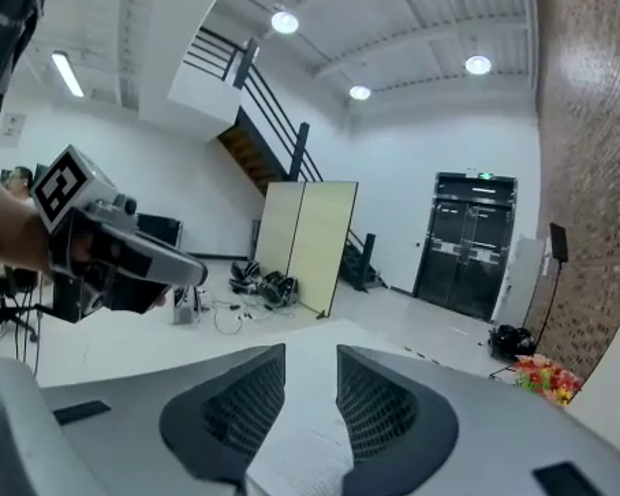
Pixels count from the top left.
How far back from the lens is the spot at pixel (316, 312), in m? 2.764 m.
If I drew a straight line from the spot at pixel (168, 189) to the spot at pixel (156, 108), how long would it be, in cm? 156.7 cm.
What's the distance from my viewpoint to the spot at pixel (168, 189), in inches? 137.4 in.
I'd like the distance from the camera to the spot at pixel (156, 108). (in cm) 235.3 cm.
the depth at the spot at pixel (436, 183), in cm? 464.3 cm.
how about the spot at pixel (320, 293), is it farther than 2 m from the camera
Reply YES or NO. YES.
